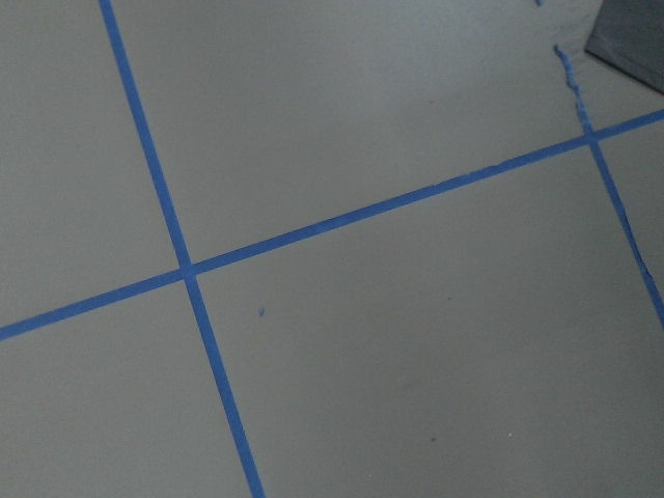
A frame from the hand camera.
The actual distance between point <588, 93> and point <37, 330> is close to 22 in.
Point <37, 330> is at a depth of 15 in.
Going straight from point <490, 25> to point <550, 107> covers 4 in.
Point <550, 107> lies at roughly 19 in from the camera.
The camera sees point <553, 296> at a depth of 18 in.
